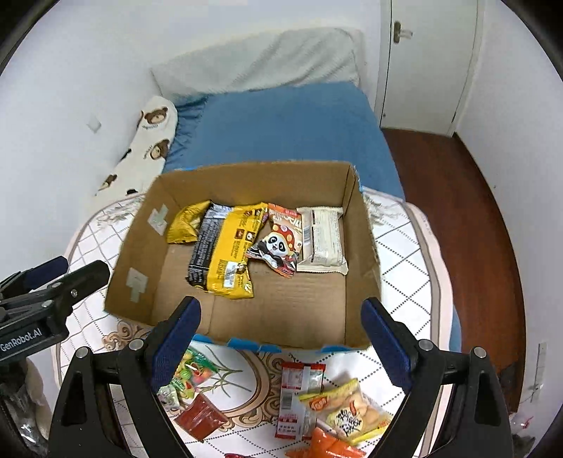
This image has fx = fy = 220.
1. Out of pixel (379, 308) and the fruit-candy bag seen at (188, 373), which one is the farther away?
fruit-candy bag seen at (188, 373)
2. Out of pixel (327, 202) and pixel (466, 241), which one is the farther away?
pixel (466, 241)
3. Out of the biscuit bag seen at (348, 412) and the red sachet seen at (201, 416), which one is the farther away?
red sachet
4. Out of the open cardboard box seen at (141, 247) and the red-white pack seen at (299, 398), which one is the farther away?
open cardboard box
5. Out of the panda snack pack seen at (278, 245) and pixel (239, 113), which one is the farther away?
pixel (239, 113)
